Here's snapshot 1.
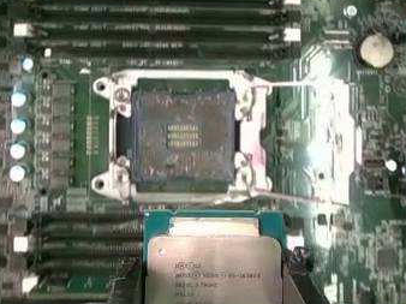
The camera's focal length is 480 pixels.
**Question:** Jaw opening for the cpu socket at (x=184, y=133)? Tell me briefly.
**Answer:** 8.5 centimetres, roughly.

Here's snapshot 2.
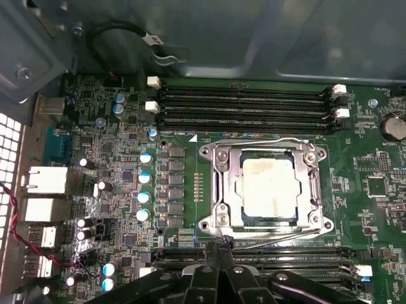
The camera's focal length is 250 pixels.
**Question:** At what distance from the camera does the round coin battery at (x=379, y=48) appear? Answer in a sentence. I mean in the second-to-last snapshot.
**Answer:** The round coin battery at (x=379, y=48) sits about 27.9 centimetres away.

